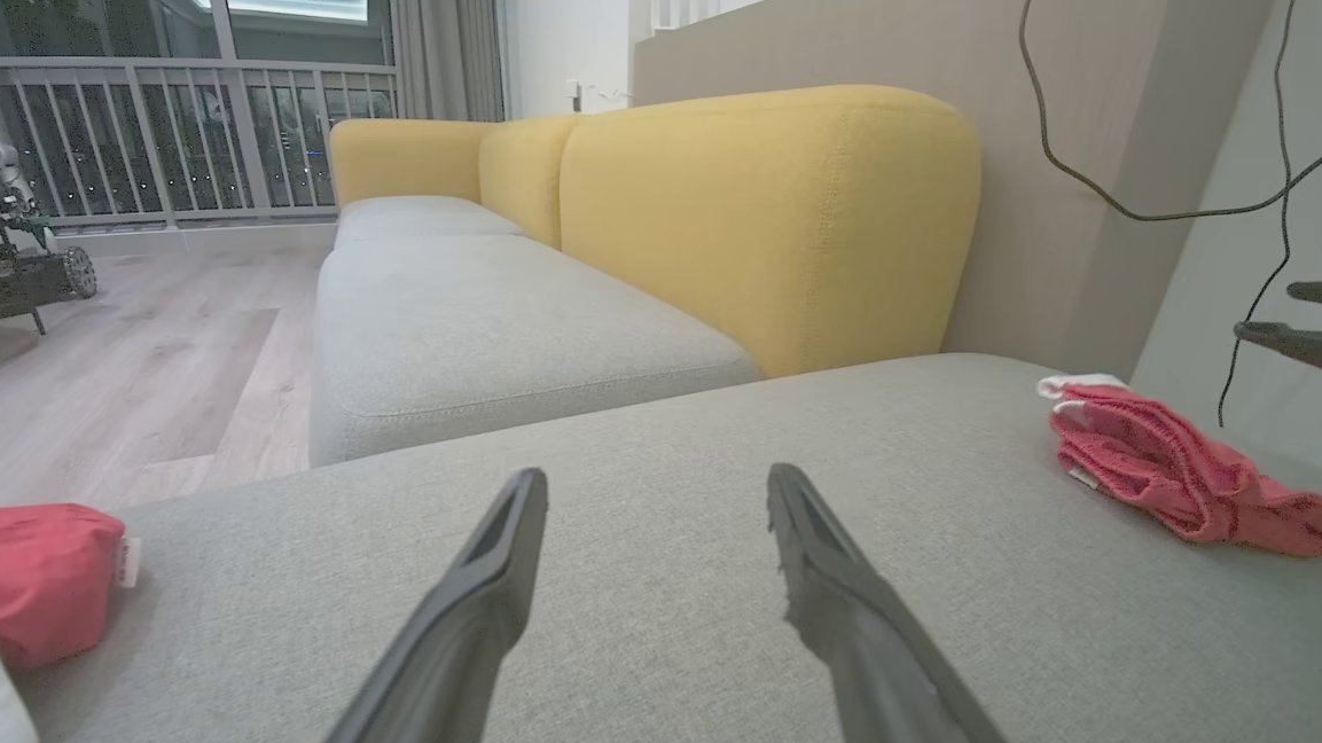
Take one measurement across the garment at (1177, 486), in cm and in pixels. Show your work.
Actual size ≈ 6.1 cm
Endpoints: (1158, 521), (1207, 436)
Size in the image = √((1207 − 1158)² + (521 − 436)²) = 98 px
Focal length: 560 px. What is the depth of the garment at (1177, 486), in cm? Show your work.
Depth = focal length × actual size ÷ size in the image = 560 × 6.1 ÷ 98 = 34.9 cm
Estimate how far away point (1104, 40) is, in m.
0.640
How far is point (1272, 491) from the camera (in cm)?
32.9
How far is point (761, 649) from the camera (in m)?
0.258
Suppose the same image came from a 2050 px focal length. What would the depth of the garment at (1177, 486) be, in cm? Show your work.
Depth = focal length × actual size ÷ size in the image = 2050 × 6.1 ÷ 98 = 127.6 cm
